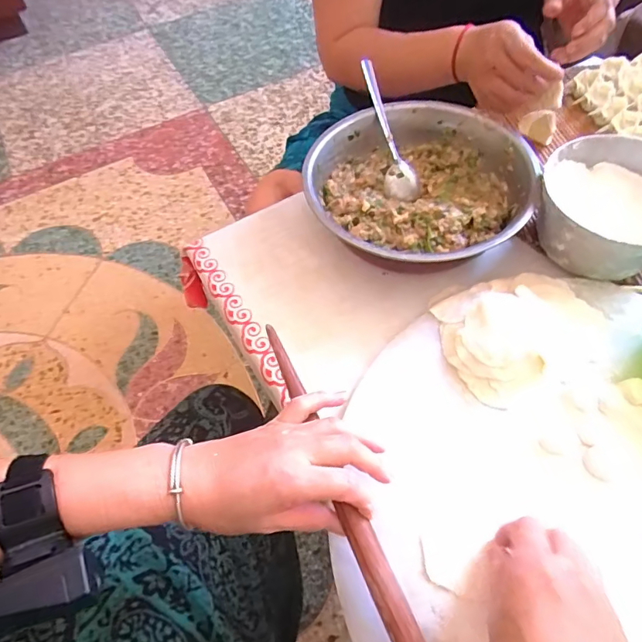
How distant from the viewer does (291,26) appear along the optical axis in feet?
6.77

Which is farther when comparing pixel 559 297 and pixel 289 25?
pixel 289 25

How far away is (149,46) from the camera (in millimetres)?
2017

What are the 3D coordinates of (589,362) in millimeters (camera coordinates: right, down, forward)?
(243, 38, 437)

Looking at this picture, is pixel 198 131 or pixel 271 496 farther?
pixel 198 131

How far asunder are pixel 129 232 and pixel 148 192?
17.5 cm

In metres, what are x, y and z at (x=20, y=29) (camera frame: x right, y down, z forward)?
(-1.240, -1.202, 1.991)

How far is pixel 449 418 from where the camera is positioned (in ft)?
1.41

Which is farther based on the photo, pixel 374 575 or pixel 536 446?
pixel 536 446

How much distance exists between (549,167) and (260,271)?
1.076 ft

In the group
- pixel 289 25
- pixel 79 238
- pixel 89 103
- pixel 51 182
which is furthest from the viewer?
pixel 289 25

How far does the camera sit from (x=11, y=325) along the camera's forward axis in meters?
1.27

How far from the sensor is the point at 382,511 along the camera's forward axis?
378mm

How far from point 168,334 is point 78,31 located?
1.70 m

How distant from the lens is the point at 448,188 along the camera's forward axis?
58.9 cm

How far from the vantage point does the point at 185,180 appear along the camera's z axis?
156.1cm

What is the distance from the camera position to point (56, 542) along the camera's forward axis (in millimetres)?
304

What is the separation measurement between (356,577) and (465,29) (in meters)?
0.61

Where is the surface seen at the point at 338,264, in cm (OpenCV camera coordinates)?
(2.0, -6.4, 54.6)

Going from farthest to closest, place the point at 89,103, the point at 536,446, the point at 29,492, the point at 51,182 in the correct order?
the point at 89,103
the point at 51,182
the point at 536,446
the point at 29,492

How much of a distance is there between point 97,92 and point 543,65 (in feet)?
6.04

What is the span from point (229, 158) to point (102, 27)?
110.5 cm

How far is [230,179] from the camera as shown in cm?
156.5
